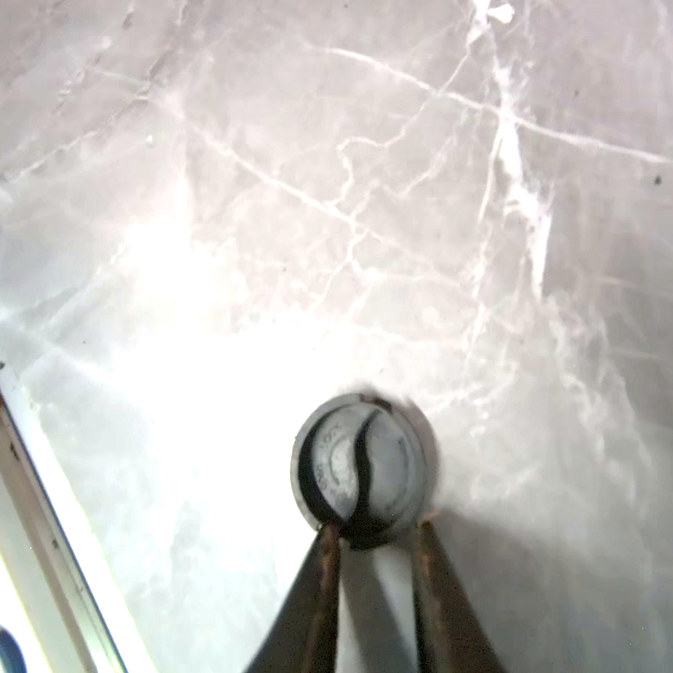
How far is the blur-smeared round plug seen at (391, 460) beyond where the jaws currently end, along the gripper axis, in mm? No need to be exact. 13
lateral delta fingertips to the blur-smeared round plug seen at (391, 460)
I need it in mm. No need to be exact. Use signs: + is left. -3
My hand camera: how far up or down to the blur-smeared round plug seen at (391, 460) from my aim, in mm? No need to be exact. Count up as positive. 13
